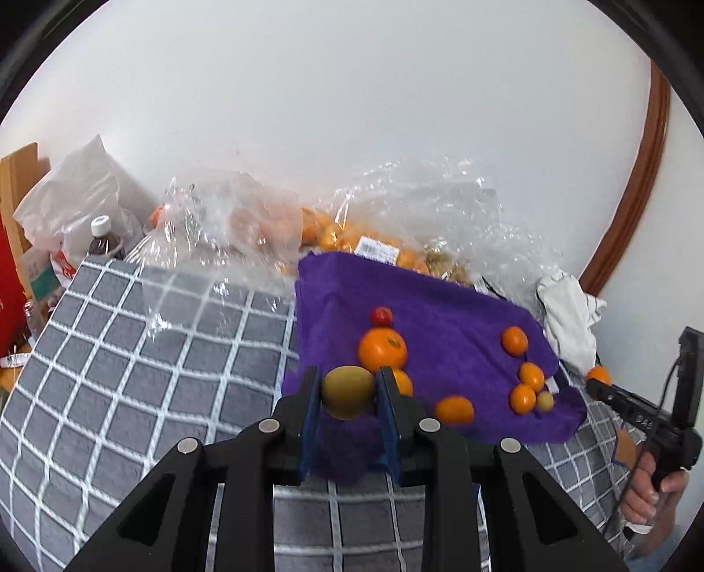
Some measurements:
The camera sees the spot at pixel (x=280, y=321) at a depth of 24.6 cm.
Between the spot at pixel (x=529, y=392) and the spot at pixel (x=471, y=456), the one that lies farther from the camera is the spot at pixel (x=529, y=392).
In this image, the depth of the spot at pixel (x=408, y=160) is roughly 35.4 cm.
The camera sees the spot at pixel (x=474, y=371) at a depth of 27.5 cm.
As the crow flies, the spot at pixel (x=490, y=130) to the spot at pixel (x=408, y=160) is 17.7 cm.
